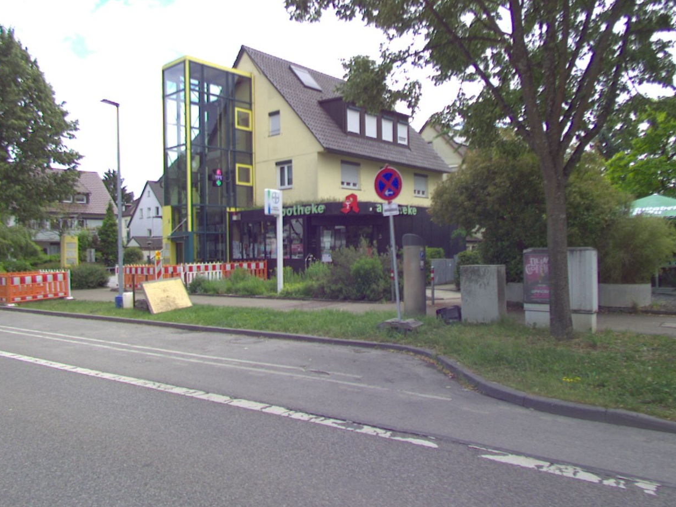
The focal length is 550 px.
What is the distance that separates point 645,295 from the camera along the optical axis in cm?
1224

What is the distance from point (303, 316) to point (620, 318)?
646 centimetres

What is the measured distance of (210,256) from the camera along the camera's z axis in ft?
92.3

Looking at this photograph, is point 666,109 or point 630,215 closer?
point 666,109

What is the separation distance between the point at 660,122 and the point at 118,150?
13431mm

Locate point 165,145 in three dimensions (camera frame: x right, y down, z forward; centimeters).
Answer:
(-853, -515, 2637)

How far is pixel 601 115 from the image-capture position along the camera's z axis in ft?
28.5

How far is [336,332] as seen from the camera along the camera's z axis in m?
10.1

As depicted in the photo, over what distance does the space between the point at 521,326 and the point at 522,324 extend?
0.41 ft

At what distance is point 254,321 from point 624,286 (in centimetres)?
803

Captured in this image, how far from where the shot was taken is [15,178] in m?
21.1

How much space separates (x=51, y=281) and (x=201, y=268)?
582cm

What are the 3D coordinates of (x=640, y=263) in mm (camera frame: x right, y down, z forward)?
(6562, 205, 12347)

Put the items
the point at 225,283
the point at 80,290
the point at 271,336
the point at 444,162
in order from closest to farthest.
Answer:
1. the point at 271,336
2. the point at 225,283
3. the point at 80,290
4. the point at 444,162

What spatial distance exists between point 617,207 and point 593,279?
13.1 ft

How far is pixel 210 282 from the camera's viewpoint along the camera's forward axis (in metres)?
20.3

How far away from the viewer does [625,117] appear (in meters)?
10.3

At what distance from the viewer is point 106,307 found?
16152mm

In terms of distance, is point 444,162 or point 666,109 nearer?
point 666,109

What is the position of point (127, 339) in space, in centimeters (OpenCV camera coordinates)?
(-428, 168, 1079)

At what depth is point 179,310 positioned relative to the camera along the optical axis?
14.1 m

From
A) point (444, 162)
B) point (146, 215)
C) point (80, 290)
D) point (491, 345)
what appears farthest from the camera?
point (146, 215)

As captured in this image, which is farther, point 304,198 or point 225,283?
point 304,198
